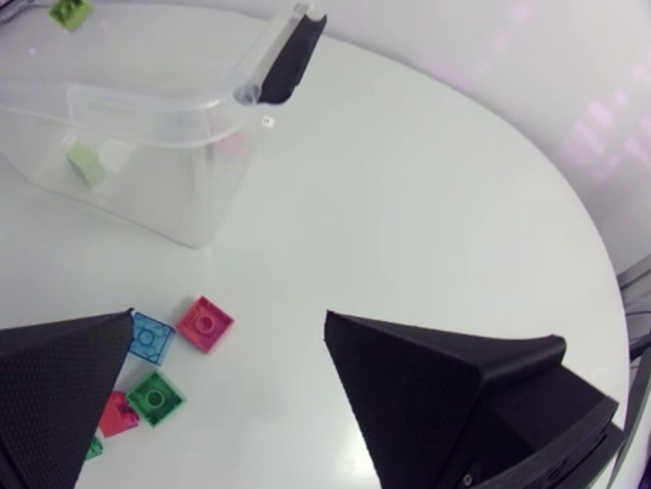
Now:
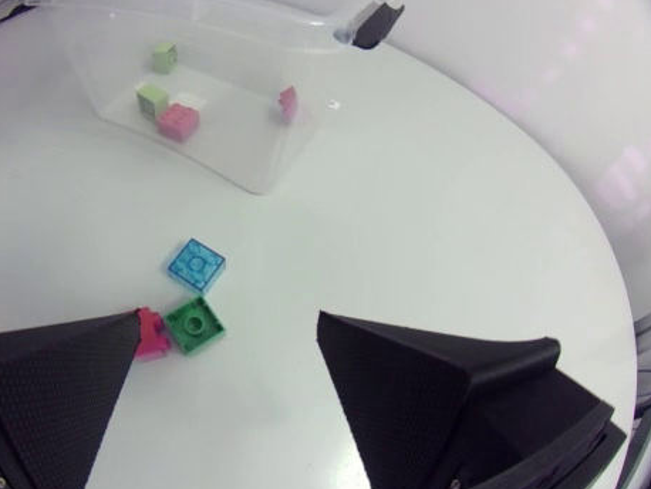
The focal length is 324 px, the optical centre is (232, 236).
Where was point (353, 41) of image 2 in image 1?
[258, 100]
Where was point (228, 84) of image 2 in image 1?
[134, 162]
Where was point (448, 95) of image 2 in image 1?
[392, 81]
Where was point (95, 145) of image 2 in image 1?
[32, 216]
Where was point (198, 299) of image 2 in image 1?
[154, 373]
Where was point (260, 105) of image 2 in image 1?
[172, 180]
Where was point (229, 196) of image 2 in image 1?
[169, 253]
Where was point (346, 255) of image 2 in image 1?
[296, 294]
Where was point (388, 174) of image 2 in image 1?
[334, 191]
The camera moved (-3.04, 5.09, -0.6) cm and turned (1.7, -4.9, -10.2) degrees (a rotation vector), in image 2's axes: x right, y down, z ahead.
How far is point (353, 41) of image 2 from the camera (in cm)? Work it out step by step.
In image 1: (258, 100)
Lens distortion: too large to triangulate
Depth ≈ 14.1 cm
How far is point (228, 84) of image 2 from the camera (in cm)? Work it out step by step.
In image 1: (134, 162)
Lens distortion: too large to triangulate
Depth ≈ 18.9 cm
